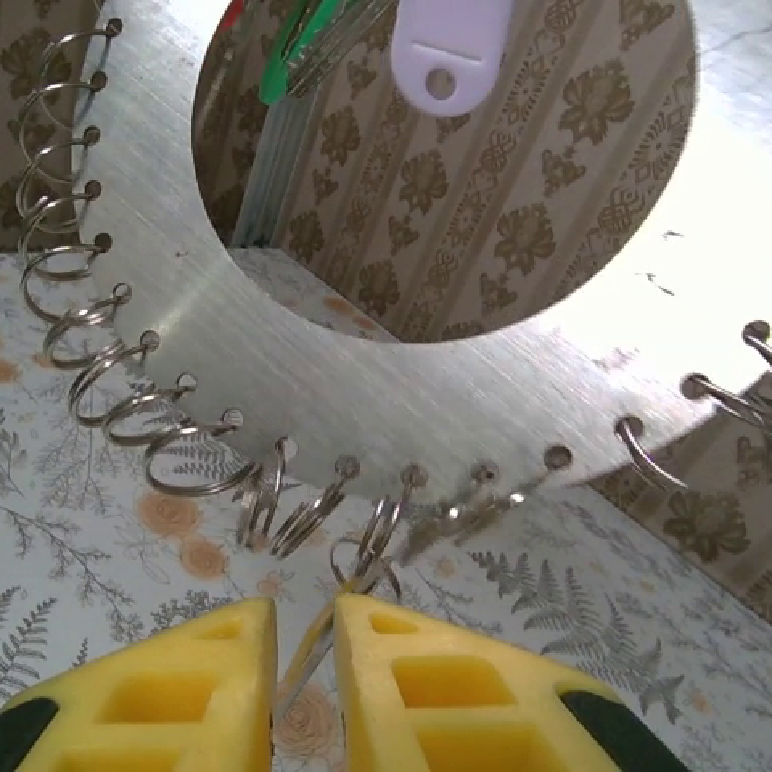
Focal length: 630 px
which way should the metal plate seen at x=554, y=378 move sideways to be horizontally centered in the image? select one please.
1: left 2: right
1
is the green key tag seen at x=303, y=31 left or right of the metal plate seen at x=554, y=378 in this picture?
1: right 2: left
2
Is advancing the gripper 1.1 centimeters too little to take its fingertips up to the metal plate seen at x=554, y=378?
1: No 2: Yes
2
